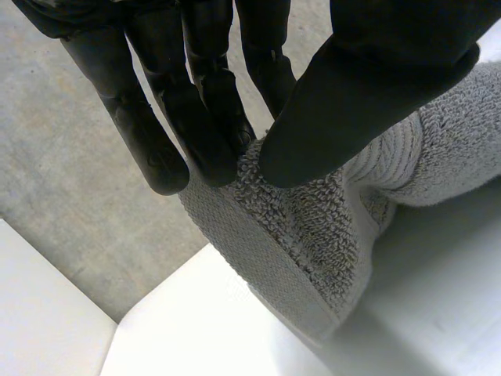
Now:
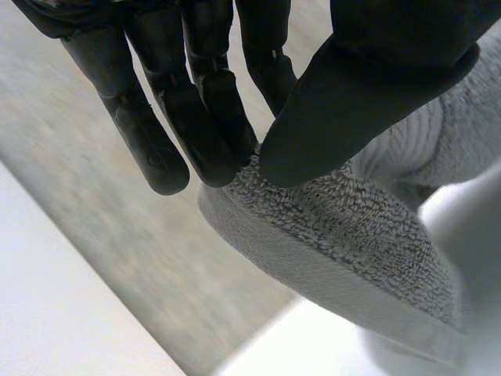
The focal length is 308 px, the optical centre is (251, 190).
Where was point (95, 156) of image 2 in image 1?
[2, 113]
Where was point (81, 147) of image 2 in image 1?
out of view
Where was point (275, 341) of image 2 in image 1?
[179, 281]
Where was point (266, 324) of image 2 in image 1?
[175, 268]
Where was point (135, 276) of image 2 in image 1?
[52, 229]
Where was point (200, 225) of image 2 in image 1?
[115, 184]
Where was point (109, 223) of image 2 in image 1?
[23, 180]
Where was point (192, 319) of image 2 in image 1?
[109, 266]
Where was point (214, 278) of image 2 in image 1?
[128, 230]
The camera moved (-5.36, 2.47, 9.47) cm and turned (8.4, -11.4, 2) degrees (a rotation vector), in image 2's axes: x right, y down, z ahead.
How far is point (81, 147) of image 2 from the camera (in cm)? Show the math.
In image 1: out of view, so can't triangulate
Depth by eye ≈ 57.4 cm
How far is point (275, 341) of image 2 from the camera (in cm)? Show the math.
In image 1: (179, 281)
Lens distortion: small
Without the rotation = (179, 281) rotated by (-8.4, 11.4, -2) degrees = (244, 331)
Disparity in x = 244 − 275 = -31 px
Pixels from centre = 244 − 251 = -7 px
Depth = (focal length × move right − pixels from centre × move ahead) ÷ disparity = (308 × (-5.36) − (-7) × 9.47) ÷ (-31) = (-1650.88 − (-66.29)) ÷ (-31) = -1584.59 ÷ (-31) = 51.1 cm
